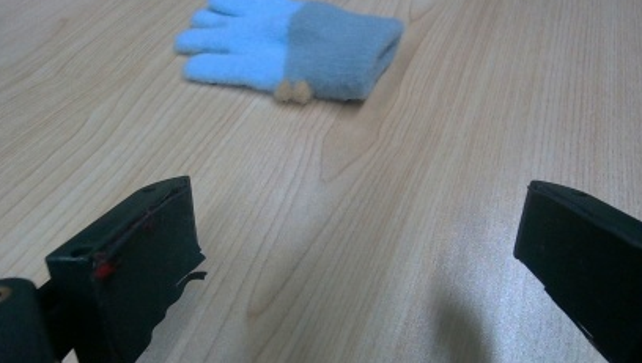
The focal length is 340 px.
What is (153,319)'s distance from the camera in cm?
7.3

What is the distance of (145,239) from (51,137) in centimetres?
14.6

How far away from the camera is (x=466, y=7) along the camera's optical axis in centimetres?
21.2

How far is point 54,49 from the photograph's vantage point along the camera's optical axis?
0.712ft

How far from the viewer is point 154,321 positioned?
0.073 meters

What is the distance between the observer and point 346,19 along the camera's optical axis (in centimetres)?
18.2

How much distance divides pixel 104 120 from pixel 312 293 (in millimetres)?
141

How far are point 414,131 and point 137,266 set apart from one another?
0.413ft

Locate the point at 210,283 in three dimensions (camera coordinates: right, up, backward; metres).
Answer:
(-0.040, -0.037, -0.122)

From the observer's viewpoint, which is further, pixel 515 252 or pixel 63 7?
pixel 63 7

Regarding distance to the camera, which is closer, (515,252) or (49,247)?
(515,252)

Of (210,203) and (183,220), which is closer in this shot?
(183,220)

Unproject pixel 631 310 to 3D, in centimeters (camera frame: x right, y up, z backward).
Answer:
(5.6, -2.3, -6.1)

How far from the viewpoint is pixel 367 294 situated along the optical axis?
0.116 metres

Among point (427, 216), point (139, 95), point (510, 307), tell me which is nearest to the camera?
point (510, 307)

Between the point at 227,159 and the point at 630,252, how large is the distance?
13.8 centimetres

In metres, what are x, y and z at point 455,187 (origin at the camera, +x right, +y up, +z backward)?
(0.055, -0.003, -0.138)

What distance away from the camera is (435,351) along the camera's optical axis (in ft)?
0.344

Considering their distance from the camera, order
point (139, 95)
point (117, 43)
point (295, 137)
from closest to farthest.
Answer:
point (295, 137), point (139, 95), point (117, 43)

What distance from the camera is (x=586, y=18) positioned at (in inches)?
7.78

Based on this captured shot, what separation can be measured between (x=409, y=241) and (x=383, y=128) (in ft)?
0.189

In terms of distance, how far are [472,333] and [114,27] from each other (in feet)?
0.879

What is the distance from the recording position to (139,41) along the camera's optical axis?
0.705ft
